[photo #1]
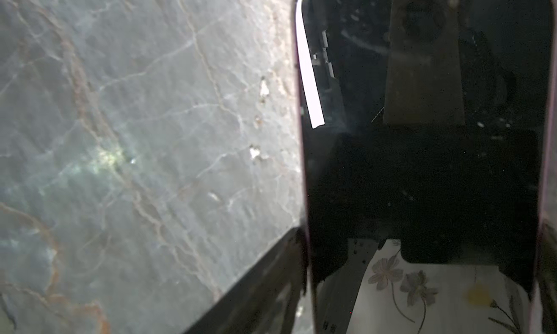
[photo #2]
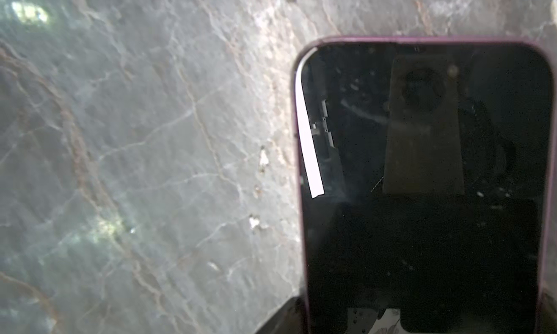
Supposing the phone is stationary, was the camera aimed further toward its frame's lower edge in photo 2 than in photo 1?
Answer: no
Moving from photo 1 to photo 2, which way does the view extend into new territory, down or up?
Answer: up
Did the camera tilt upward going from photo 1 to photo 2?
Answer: yes
